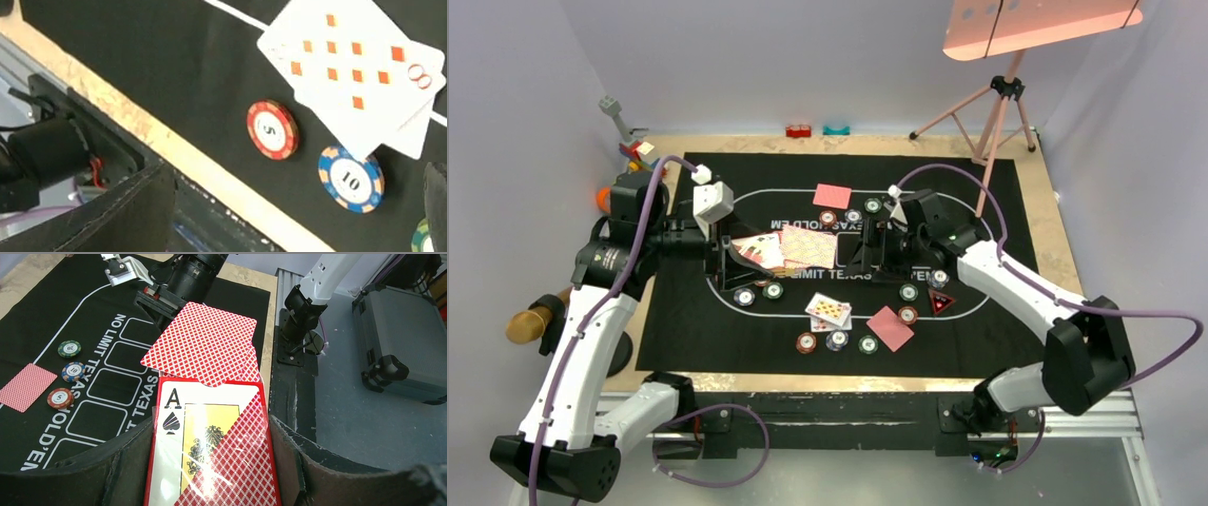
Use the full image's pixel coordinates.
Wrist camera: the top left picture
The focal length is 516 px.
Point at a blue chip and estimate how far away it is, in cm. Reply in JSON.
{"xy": [353, 178], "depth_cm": 29.1}
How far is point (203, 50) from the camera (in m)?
0.363
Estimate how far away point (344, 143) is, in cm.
30.2
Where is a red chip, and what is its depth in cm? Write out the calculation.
Position in the image: (271, 129)
Edge pixels: (258, 101), (287, 157)
Size in the image = √((287 − 258)² + (157 − 101)²) = 63 px
True size ≈ 4.1 cm
Distance = focal length × true size ÷ size in the image = 516 × 4.1 ÷ 63 = 33.6 cm
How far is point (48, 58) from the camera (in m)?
0.536
